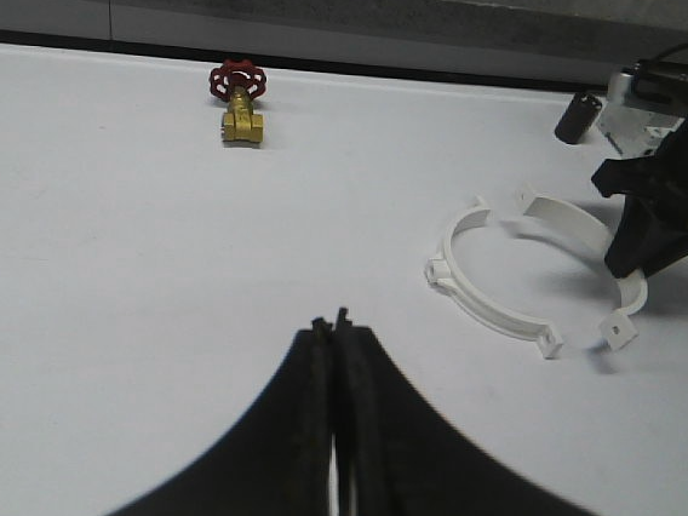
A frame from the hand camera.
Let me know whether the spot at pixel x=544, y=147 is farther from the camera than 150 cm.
no
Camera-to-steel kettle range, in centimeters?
not visible
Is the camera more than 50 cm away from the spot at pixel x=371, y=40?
yes
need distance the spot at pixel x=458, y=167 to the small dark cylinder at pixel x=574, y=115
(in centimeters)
14.8 cm
